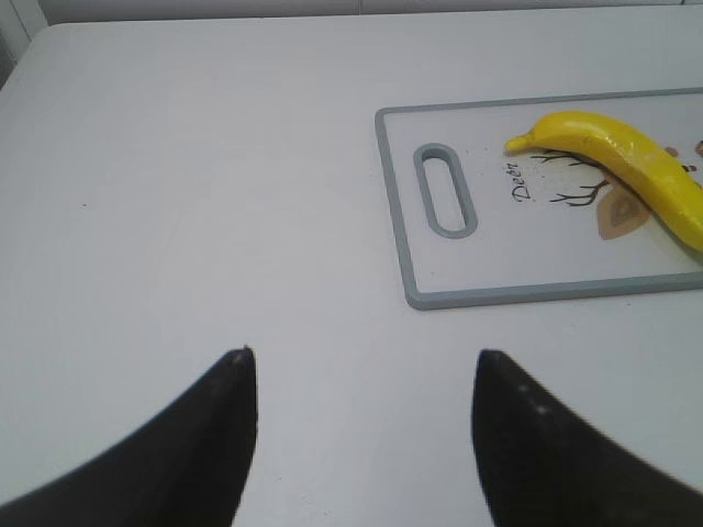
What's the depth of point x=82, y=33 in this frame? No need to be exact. 25in.
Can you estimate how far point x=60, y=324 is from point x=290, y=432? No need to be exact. 7in.
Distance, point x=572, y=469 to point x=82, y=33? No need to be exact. 28in.
